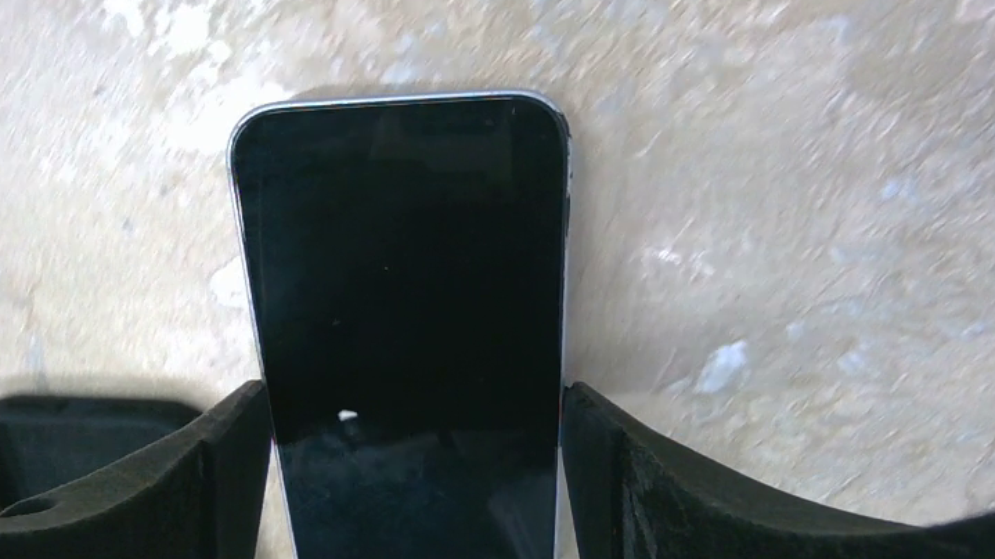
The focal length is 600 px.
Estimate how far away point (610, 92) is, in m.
0.122
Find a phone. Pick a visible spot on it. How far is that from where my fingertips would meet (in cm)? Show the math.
Where the fingertips would meet: at (418, 393), depth ≈ 15.0 cm
Phone: at (403, 190), depth ≈ 12.4 cm
Ahead = object depth − fingertip depth = 12.4 − 15.0 = -2.6 cm
Right of the fingertips ≈ -0.3 cm
Down from the fingertips ≈ -4.5 cm
Straight-line distance = √(ahead² + right² + down²) = √((-2.6)² + (-0.3)² + (-4.5)²) = 5.2 cm
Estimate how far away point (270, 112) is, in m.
0.120
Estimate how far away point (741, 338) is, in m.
0.143
